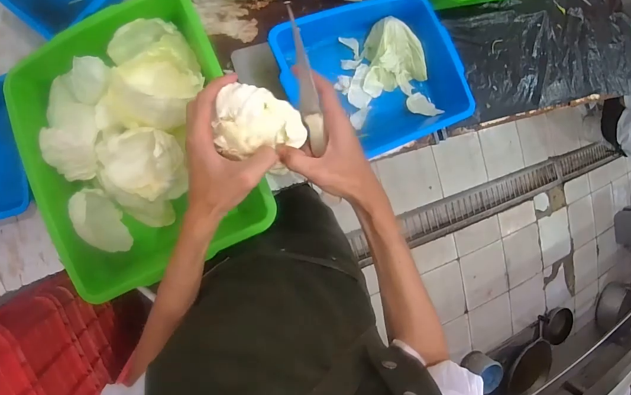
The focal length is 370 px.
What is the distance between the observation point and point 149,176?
49.4cm

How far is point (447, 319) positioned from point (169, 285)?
1630mm

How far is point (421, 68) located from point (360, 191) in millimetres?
358

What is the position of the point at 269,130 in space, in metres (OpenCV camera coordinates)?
(-0.046, -0.068, 0.365)

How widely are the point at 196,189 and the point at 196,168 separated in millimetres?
22

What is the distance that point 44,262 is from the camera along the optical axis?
53.4cm

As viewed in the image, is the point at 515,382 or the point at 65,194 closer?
the point at 65,194

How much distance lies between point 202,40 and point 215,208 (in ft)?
0.84

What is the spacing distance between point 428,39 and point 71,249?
687mm

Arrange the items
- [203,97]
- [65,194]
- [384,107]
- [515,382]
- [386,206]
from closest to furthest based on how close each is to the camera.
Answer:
[203,97], [386,206], [65,194], [384,107], [515,382]

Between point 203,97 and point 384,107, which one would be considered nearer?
point 203,97

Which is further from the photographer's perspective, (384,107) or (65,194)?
(384,107)

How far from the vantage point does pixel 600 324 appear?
183.1 centimetres

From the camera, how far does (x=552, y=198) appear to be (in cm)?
184.8

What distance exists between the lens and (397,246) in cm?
41.2

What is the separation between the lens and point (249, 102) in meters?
0.35

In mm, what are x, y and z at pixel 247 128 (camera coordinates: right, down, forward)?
(-67, -70, 360)

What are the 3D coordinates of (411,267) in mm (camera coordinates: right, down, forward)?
(114, 81, 417)

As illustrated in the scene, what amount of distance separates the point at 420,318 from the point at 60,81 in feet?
2.12

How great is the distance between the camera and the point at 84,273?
447mm

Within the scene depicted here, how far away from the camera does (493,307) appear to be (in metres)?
1.76

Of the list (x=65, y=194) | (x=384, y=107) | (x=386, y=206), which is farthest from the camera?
(x=384, y=107)

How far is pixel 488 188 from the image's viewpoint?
5.823ft
